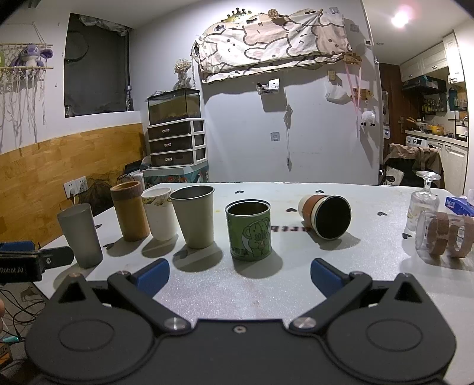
1. Reading the scene left to right like a line of text, which comes first, the brown-sleeved cup at (328, 214) or the grey cup at (76, 221)?
the grey cup
2. Suppose the image were accidentally flipped top-to-bottom. On which side of centre would the white cup at (155, 198) then be, left or right?
left
3. Would a hand coming straight in from the right edge of the frame pass the white cup at (155, 198)'s horizontal position before reaching the brown-sleeved cup at (328, 214)'s?
no
